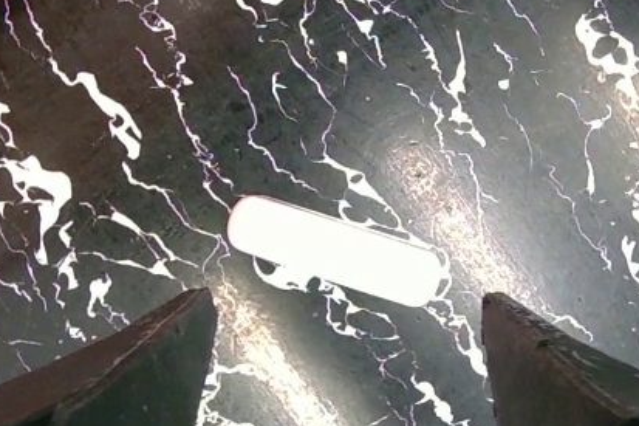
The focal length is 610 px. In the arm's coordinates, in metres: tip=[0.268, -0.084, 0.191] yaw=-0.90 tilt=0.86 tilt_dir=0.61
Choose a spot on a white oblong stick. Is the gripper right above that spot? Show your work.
White oblong stick: at (351, 254)
Where the gripper would land: (324, 267)
Gap right in the picture ≈ 0.013 m
Gap up in the picture ≈ 0.006 m
Picture right, in the arm's axes = (cos(yaw), sin(yaw)) = (cos(-0.90), sin(-0.90)) = (0.622, -0.783)
Picture up, in the arm's axes = (-sin(yaw), cos(yaw)) = (0.783, 0.622)
Move = gap right × picture right + gap up × picture up = 0.013 × (0.622, -0.783) + 0.006 × (0.783, 0.622) = (0.013, -0.006) m
Goal = tip + move = (0.268, -0.084) + (0.013, -0.006) = (0.281, -0.090) m
Distance to move = √(0.013² + (-0.006)²) = 0.014 m
Lined up (within 0.02 m)? 0.014 < 0.02, so yes
